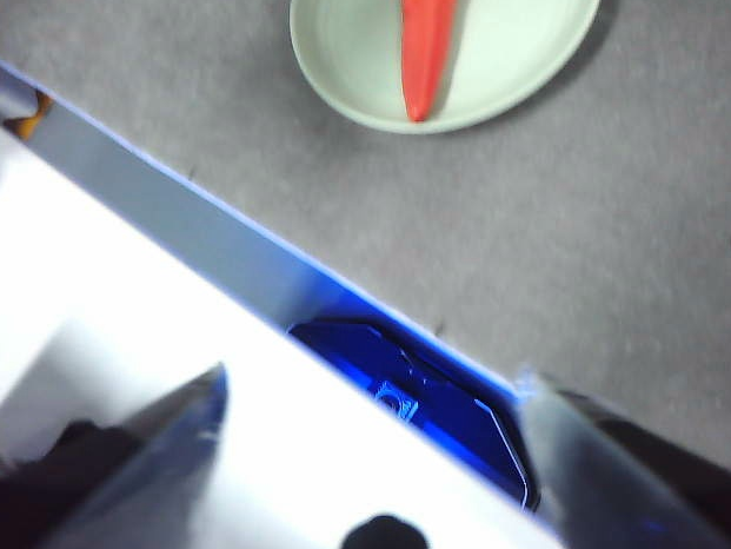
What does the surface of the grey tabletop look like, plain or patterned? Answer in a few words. mottled grey
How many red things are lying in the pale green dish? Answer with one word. One
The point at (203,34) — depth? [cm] 41.4
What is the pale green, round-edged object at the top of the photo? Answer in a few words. a plate or shallow bowl
